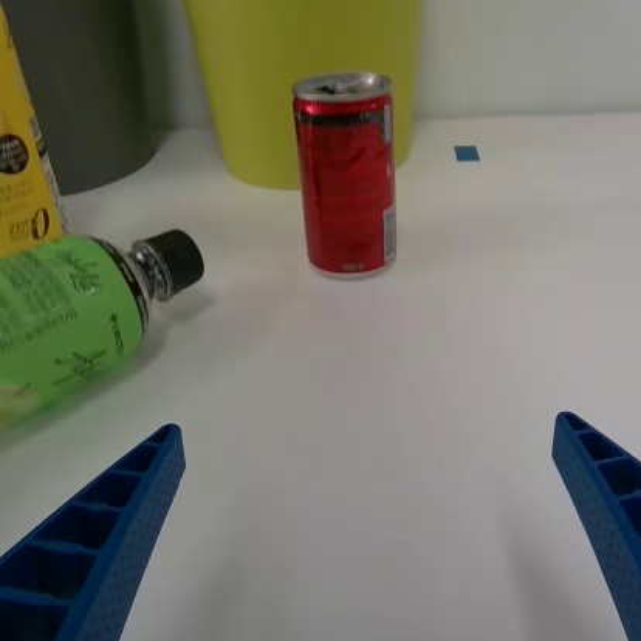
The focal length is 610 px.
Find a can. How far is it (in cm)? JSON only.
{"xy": [349, 174], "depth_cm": 30.8}
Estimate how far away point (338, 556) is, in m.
0.20
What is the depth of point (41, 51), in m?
0.41
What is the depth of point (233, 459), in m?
0.23
